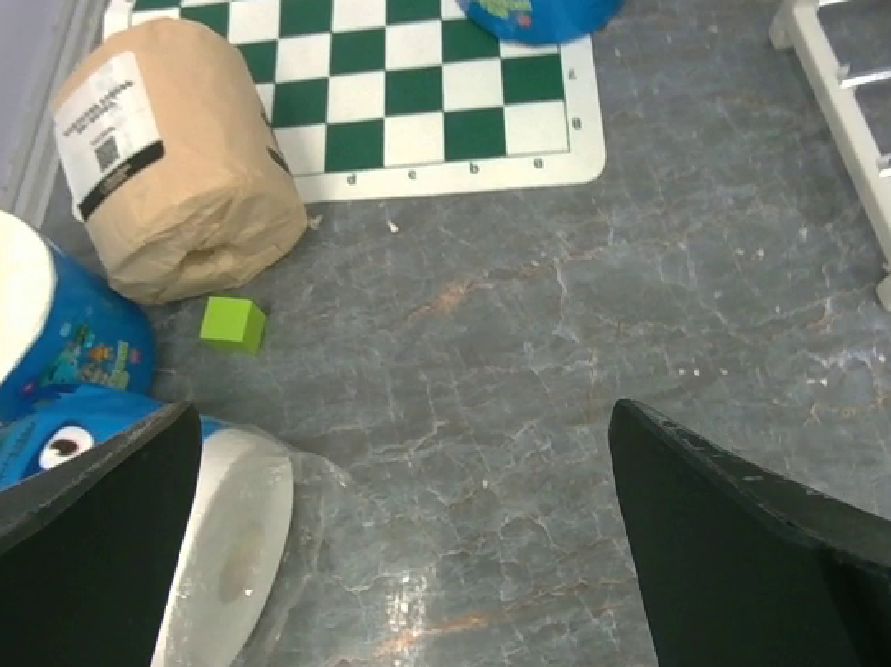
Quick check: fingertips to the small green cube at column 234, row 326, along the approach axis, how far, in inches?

6.5

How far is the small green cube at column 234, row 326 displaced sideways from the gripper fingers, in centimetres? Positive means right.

-9.4

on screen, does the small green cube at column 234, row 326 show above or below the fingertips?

above

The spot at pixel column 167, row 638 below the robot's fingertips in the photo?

yes

